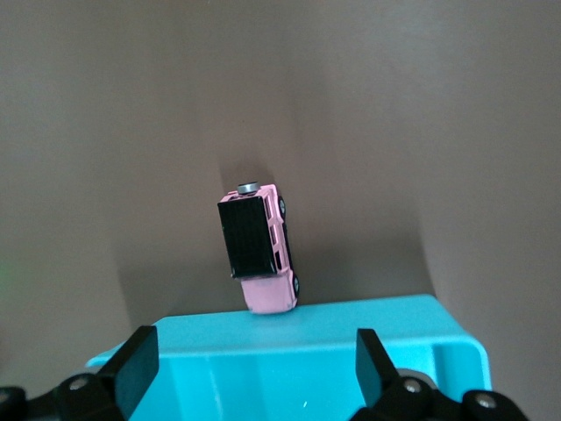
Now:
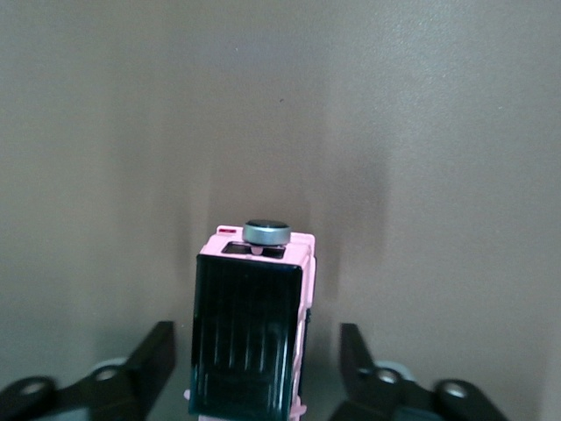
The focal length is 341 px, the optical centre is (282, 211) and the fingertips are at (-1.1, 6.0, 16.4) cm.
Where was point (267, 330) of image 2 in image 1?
[255, 228]
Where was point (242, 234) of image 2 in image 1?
[237, 192]
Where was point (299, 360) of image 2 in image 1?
[280, 244]
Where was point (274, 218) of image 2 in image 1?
[252, 180]
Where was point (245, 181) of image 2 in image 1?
[236, 167]
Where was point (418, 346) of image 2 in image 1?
[346, 229]
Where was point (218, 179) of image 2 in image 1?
[223, 170]
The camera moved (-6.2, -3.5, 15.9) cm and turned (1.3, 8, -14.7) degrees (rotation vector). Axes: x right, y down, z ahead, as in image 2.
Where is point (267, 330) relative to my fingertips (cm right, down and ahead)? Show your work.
Same point in image 1: (255, 228)
Lens distortion: small
Without the rotation = (255, 228) rotated by (-1.3, -8, 14.7) degrees = (202, 222)
Shift in y = 222 - 330 = -108 px
Pixels from centre = 222 - 211 = 11 px
Depth = (focal length * move down - pixels from centre * move ahead) / shift = (341 * (-3.5) - 11 * 15.9) / (-108) = (-1193.5 - 174.9) / (-108) = -1368.4 / (-108) = 12.7 cm
Right of the camera = (x - centre x) * depth / focal length = (267 - 282) * 12.7 / 341 = -0.6 cm
Down from the camera = (y - centre y) * depth / focal length = (330 - 211) * 12.7 / 341 = 4.4 cm
From the fingertips = (right, down, depth) - fingertips = (-0.6, 4.4, 12.7) - (-1.1, 6.0, 16.4) = (0.5, -1.6, -3.7) cm
Would the fingertips close on that exact spot? no
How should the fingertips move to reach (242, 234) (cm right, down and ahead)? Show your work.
Same point in image 1: (237, 192)
Lens distortion: small
Without the rotation = (237, 192) rotated by (-1.3, -8, 14.7) degrees = (194, 182)
Shift in y = 182 - 234 = -52 px
Pixels from centre = 182 - 211 = -29 px
Depth = (focal length * move down - pixels from centre * move ahead) / shift = (341 * (-3.5) - (-29) * 15.9) / (-52) = (-1193.5 - (-461.1)) / (-52) = -732.4 / (-52) = 14.1 cm
Right of the camera = (x - centre x) * depth / focal length = (242 - 282) * 14.1 / 341 = -1.7 cm
Down from the camera = (y - centre y) * depth / focal length = (234 - 211) * 14.1 / 341 = 1.0 cm
From the fingertips = (right, down, depth) - fingertips = (-1.7, 1.0, 14.1) - (-1.1, 6.0, 16.4) = (-0.6, -5.0, -2.3) cm
Would the fingertips close on that exact spot? no
